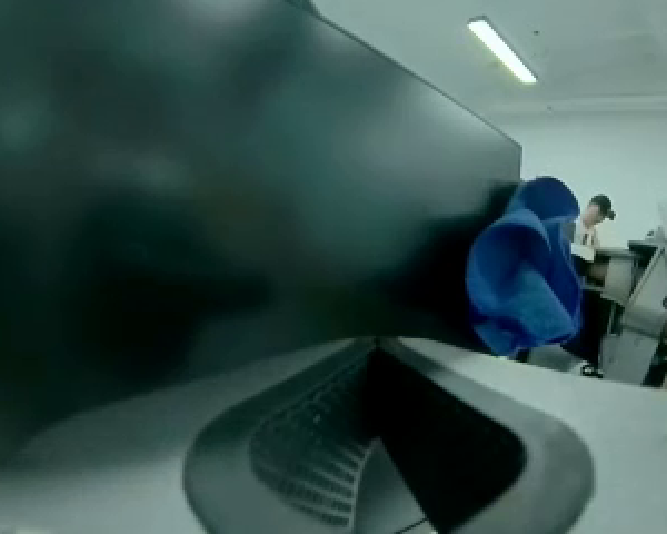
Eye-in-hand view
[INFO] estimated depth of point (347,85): 0.147 metres
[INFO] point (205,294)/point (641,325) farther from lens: Point (641,325)
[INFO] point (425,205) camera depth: 0.188 metres
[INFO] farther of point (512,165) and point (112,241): Point (512,165)
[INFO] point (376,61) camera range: 0.153 metres
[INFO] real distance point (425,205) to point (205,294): 0.126 metres
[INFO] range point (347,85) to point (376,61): 0.026 metres
